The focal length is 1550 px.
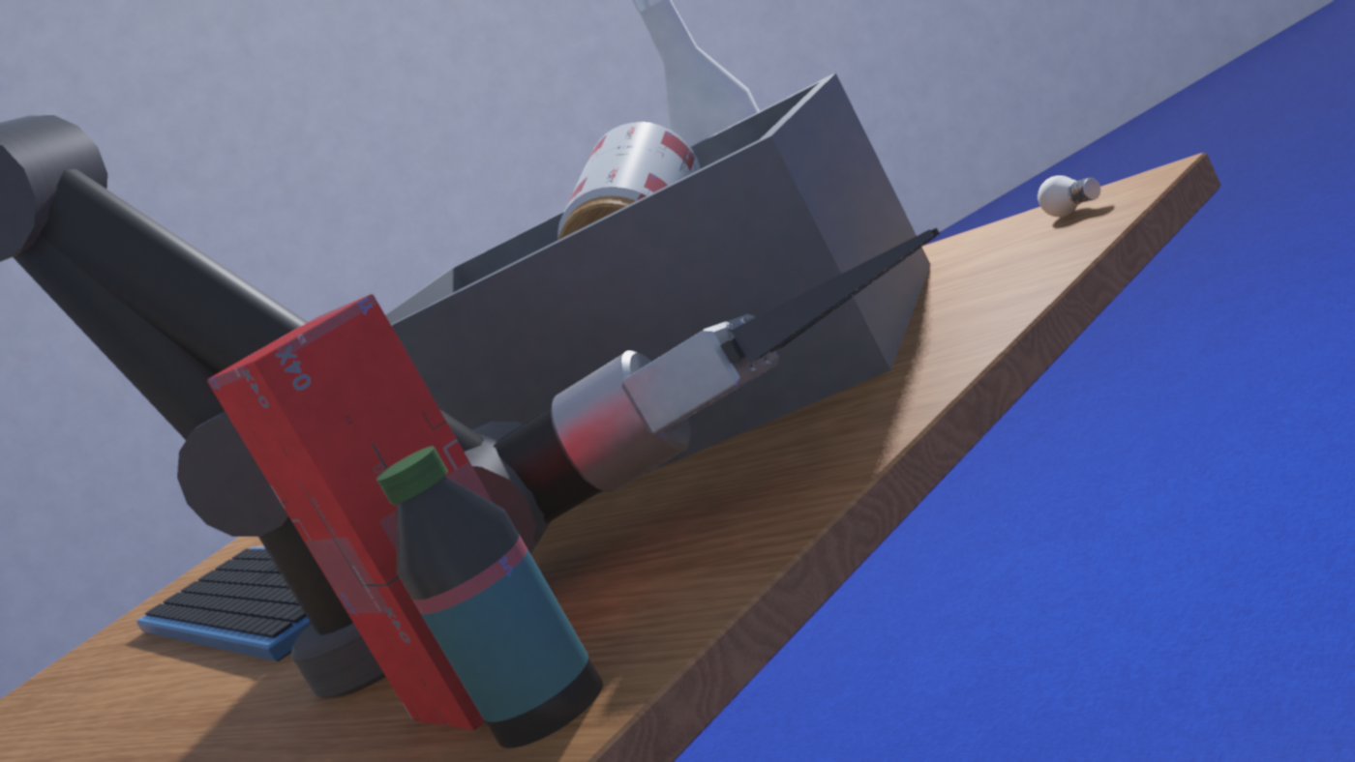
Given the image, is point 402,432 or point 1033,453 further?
point 1033,453

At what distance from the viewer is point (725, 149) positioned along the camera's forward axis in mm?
1240

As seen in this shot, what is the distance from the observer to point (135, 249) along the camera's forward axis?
901 mm

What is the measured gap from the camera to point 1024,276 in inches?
41.65

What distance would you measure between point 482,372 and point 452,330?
0.118ft

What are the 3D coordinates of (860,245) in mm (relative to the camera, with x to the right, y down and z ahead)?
(126, -93, 1065)

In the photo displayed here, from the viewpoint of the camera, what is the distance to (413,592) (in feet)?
2.33

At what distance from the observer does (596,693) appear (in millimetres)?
728

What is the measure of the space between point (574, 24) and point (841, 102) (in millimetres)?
3527

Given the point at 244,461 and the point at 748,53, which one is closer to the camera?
the point at 244,461

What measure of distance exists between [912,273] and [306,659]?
527mm

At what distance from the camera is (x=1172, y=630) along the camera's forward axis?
1905mm

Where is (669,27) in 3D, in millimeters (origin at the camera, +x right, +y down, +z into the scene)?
(-7, -295, 1295)

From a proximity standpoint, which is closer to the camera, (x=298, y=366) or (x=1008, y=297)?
(x=298, y=366)

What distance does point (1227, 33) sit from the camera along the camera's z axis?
513.5cm

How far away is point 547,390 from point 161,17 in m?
3.63

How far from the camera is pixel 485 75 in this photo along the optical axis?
4.53m
